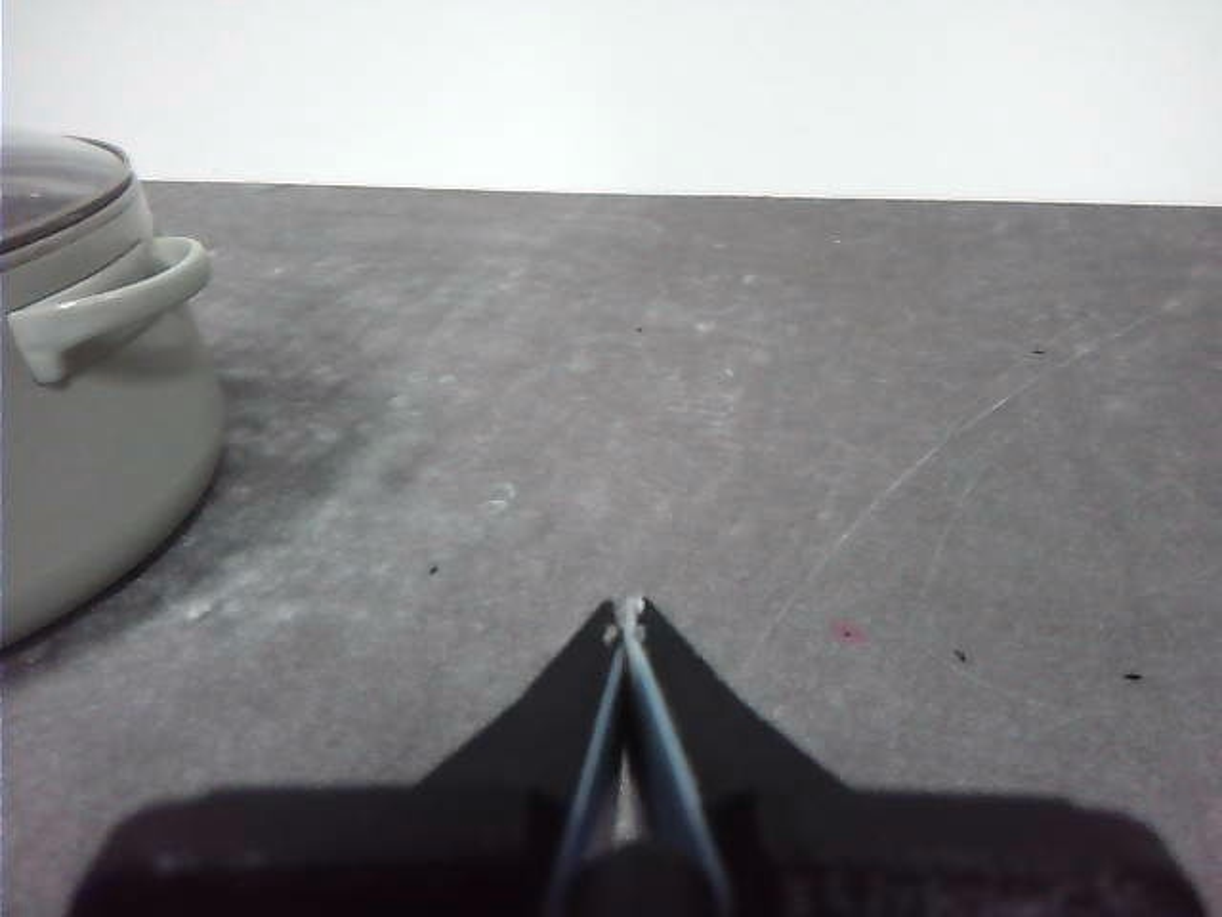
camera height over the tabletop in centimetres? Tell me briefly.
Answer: The camera is at 21.8cm.
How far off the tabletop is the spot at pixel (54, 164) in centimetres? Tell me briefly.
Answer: Its height is 13.5cm.
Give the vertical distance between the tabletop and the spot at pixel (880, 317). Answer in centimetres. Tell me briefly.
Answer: It's 0.0cm up.
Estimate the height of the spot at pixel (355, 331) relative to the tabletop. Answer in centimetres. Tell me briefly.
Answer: It's 0.0cm up.
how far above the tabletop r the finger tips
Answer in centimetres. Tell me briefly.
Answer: The tips are 12.4cm up.
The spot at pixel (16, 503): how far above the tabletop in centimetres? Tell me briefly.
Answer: Its height is 6.4cm.
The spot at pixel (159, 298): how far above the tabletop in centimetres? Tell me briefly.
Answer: It's 11.7cm up.
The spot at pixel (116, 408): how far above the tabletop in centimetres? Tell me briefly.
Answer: Its height is 7.7cm.
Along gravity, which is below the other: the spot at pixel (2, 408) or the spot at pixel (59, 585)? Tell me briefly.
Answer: It's the spot at pixel (59, 585).
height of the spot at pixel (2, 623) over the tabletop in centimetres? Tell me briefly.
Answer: It's 2.7cm up.
